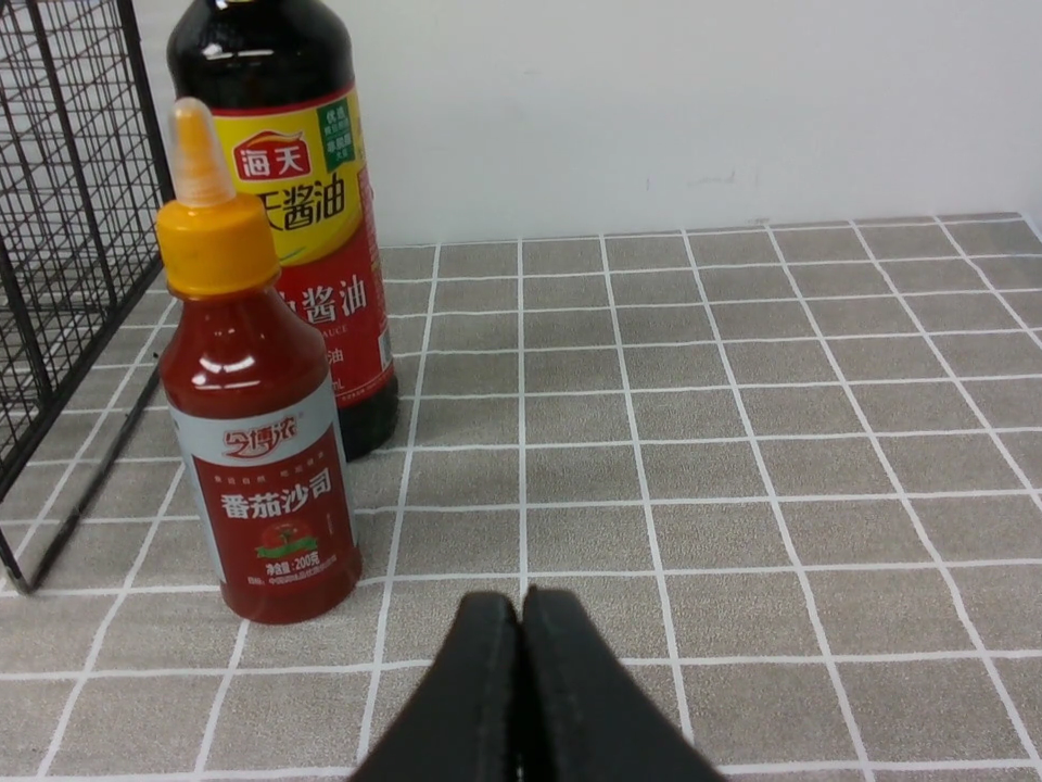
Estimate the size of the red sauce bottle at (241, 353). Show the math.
True span ≈ 17.3 cm
Opposite edges: (176, 105), (310, 617)
Span in pixels = √((310 − 176)² + (617 − 105)²) = 529 px
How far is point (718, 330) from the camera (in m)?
0.499
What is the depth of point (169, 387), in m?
0.297
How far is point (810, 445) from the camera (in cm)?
41.4
